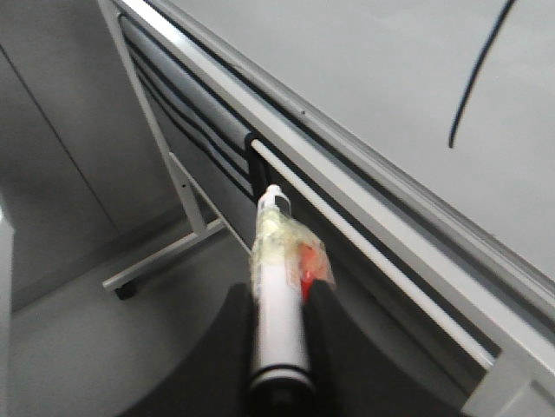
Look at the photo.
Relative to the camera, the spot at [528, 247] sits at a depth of 21.4 centimetres.
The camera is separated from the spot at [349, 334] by 8.5 centimetres.
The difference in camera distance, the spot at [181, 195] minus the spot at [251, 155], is 66.0 centimetres.
